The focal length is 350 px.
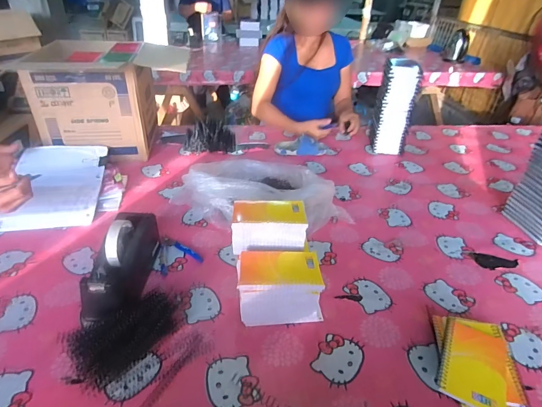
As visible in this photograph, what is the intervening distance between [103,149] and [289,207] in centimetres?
69.1

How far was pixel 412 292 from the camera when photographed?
684mm

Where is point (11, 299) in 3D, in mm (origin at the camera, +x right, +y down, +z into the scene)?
(-472, 174, 628)

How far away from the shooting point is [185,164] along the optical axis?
3.608ft

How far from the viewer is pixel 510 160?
1.22 meters

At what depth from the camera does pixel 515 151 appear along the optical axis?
1.27 m

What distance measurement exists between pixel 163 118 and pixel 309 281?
85.38 inches

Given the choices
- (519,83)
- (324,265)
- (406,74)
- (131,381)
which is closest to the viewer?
(131,381)

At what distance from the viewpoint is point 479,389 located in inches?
19.80

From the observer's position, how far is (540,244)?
2.796 feet

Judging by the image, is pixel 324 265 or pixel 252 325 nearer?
pixel 252 325

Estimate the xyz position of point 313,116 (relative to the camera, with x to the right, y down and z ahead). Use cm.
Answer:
(18.5, -37.8, 151.1)

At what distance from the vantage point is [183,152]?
115.8 cm

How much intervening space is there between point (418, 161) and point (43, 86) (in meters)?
1.16

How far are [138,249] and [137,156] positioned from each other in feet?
1.70

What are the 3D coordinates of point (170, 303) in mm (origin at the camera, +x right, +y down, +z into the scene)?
(-174, 171, 602)

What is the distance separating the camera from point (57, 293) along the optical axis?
64.7 centimetres

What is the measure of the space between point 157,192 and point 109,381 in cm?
53.1

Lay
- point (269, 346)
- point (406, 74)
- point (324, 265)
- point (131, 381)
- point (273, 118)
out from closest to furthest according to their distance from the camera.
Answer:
1. point (131, 381)
2. point (269, 346)
3. point (324, 265)
4. point (406, 74)
5. point (273, 118)

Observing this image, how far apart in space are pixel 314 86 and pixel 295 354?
3.840ft

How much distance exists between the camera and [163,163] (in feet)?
3.59

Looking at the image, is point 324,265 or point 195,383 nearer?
point 195,383
